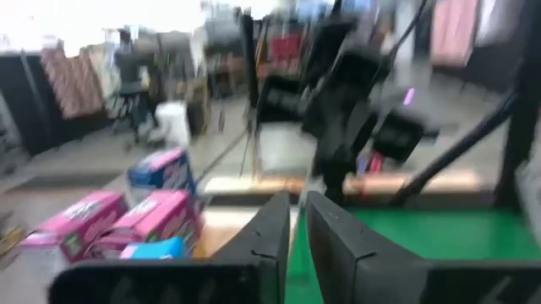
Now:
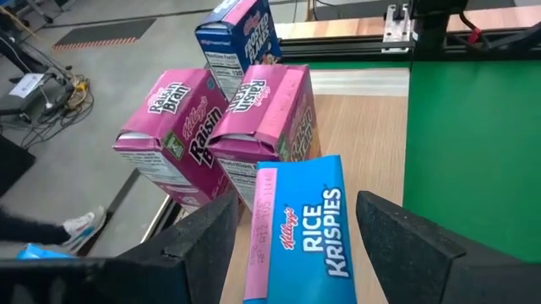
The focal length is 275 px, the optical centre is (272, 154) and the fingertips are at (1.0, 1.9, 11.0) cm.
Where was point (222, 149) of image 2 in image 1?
[107, 241]
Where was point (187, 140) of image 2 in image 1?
[87, 242]
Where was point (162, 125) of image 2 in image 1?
[69, 226]
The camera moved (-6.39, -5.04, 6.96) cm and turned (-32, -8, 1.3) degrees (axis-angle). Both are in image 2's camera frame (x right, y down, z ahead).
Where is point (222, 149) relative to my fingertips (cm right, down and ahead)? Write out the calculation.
Match in image 1: (107, 241)
Lens distortion: small
Corrected for the turn = (107, 241) rotated by (32, 8, -1.3) degrees = (158, 85)
Parallax in x = 158 - 222 = -64 px
Pixels from centre = 158 - 272 = -114 px
Depth = (focal length * move right - pixels from centre * move ahead) / parallax = (275 * (-6.39) - (-114) * 6.96) / (-64) = (-1757.25 - (-793.44)) / (-64) = -963.81 / (-64) = 15.1 cm
Right of the camera = (x - centre x) * depth / focal length = (222 - 272) * 15.1 / 275 = -2.7 cm
Down from the camera = (y - centre y) * depth / focal length = (149 - 154) * 15.1 / 275 = -0.3 cm
From the fingertips = (right, down, depth) - fingertips = (-2.7, -0.3, 15.1) - (1.0, 1.9, 11.0) = (-3.7, -2.2, 4.1) cm
Between the fingers? no
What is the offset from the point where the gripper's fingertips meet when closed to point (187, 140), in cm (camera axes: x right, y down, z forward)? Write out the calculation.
Match in image 1: (87, 242)
Lens distortion: small
Corrected for the turn = (87, 242) rotated by (32, 8, -1.3) degrees = (142, 87)
Parallax in y = 87 - 140 = -53 px
Pixels from centre = 87 - 154 = -67 px
Depth = (focal length * move down - pixels from centre * move ahead) / parallax = (275 * (-5.04) - (-67) * 6.96) / (-53) = (-1386 - (-466.32)) / (-53) = -919.68 / (-53) = 17.4 cm
Right of the camera = (x - centre x) * depth / focal length = (187 - 272) * 17.4 / 275 = -5.4 cm
Down from the camera = (y - centre y) * depth / focal length = (140 - 154) * 17.4 / 275 = -0.9 cm
From the fingertips = (right, down, depth) - fingertips = (-5.4, -0.9, 17.4) - (1.0, 1.9, 11.0) = (-6.4, -2.8, 6.4) cm
Between the fingers? no
